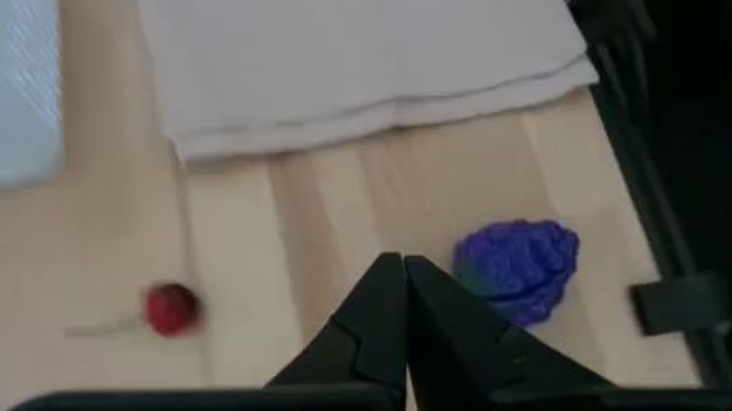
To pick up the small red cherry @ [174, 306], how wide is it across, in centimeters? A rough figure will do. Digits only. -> 2
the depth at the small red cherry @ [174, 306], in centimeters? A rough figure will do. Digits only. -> 23
